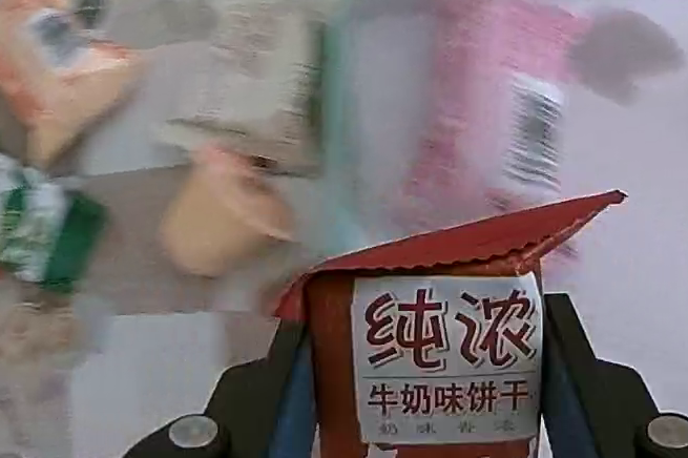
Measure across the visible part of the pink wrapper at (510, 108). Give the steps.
Physical size ≈ 4.4 cm
Endpoints: (433, 99), (563, 115)
Size in pixels = √((563 - 433)² + (115 - 99)²) = 131 px
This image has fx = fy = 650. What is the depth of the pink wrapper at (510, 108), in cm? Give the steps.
Depth = focal length × physical size / size in pixels = 650 × 4.4 / 131 = 21.8 cm
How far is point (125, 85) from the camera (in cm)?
25.9
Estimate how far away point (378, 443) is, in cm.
10.2
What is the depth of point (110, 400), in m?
0.211
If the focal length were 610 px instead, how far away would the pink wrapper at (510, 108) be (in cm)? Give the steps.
Depth = focal length × physical size / size in pixels = 610 × 4.4 / 131 = 20.5 cm
